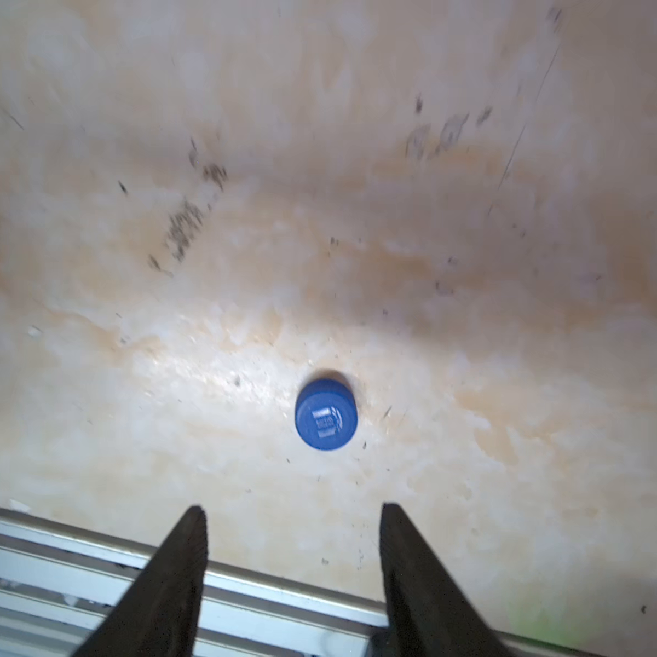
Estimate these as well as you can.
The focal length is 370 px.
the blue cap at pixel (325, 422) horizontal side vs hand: Right
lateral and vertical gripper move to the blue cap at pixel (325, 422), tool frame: 1.4 cm right, 3.3 cm down
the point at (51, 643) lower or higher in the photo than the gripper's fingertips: Lower
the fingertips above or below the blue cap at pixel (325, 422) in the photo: Below
